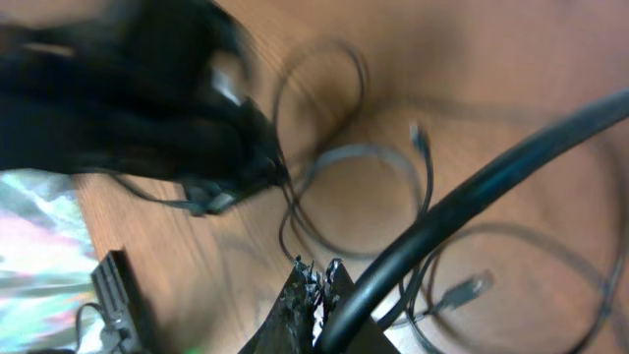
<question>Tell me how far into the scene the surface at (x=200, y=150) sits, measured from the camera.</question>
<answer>about 224 mm</answer>
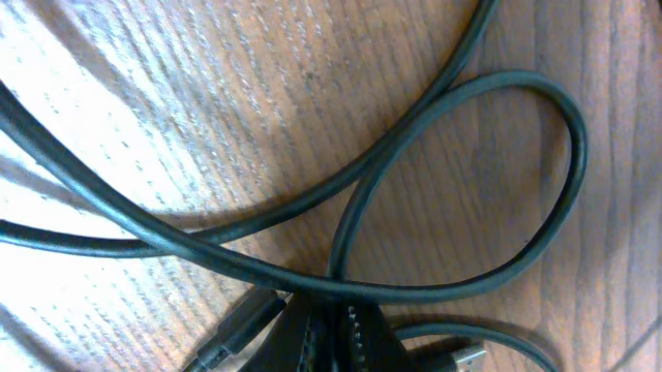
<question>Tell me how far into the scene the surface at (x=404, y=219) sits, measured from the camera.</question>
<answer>about 98 mm</answer>
